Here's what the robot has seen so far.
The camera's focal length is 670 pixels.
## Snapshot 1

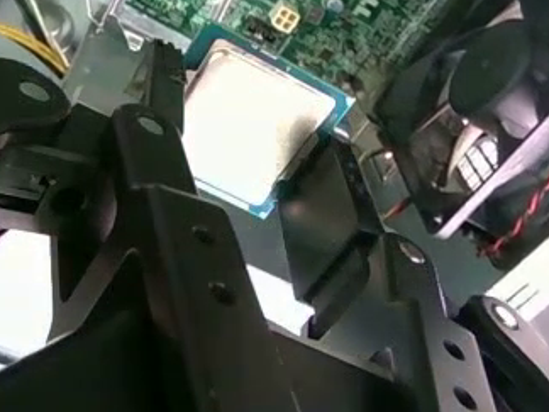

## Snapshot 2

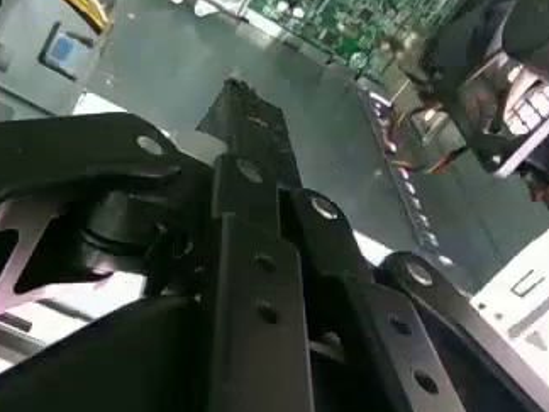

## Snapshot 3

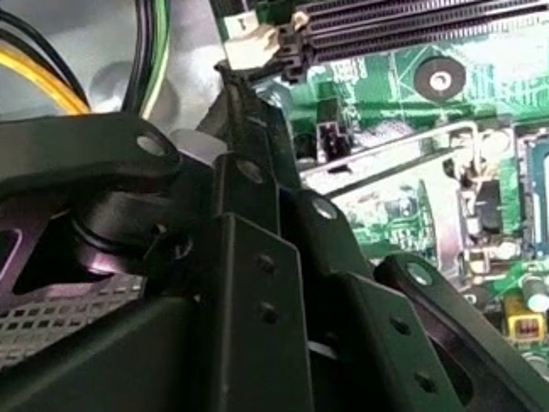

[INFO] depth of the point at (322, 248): 118 mm
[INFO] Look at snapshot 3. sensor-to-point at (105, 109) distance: 190 mm
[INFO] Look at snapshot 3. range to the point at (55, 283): 105 mm
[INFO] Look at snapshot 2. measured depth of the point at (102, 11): 306 mm
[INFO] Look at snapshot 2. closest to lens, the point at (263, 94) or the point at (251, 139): The point at (251, 139)
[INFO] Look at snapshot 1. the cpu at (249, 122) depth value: 151 mm
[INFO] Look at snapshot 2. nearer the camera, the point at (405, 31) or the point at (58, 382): The point at (58, 382)
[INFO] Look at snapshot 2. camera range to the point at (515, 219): 239 mm
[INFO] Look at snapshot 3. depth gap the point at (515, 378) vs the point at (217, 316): 28 mm
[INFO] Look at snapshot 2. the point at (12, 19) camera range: 325 mm
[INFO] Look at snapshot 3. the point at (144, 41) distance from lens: 158 mm
